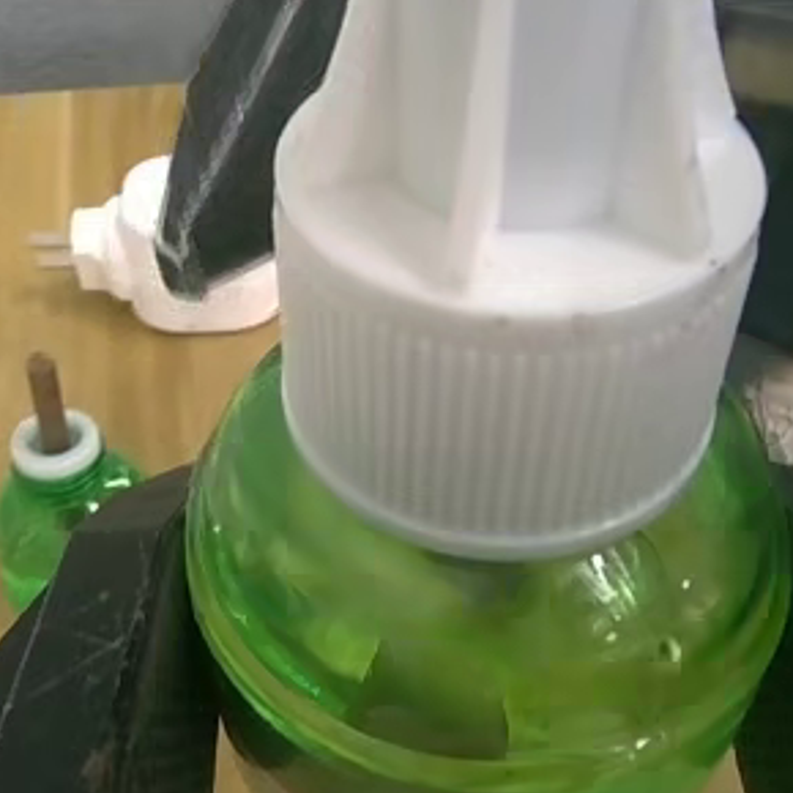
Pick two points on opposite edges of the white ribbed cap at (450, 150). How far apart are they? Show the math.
Physical span ≈ 2.6 cm
Edge pixels: (280, 150), (753, 150)
Apparent span = 753 − 280 = 473 px
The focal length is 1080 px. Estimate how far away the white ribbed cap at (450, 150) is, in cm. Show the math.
Distance = focal length × physical span / apparent span = 1080 × 2.6 / 473 = 5.9 cm
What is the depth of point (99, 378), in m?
0.338
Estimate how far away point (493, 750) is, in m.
0.065
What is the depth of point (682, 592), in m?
0.067
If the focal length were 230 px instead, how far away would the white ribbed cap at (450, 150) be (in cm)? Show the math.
Distance = focal length × physical span / apparent span = 230 × 2.6 / 473 = 1.3 cm
